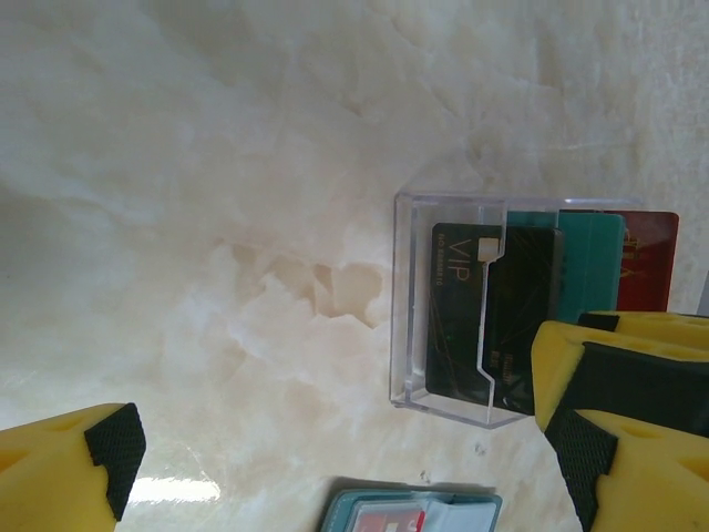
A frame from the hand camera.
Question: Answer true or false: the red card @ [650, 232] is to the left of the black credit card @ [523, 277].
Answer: false

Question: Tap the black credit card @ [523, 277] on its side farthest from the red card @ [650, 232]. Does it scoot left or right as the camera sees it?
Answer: right

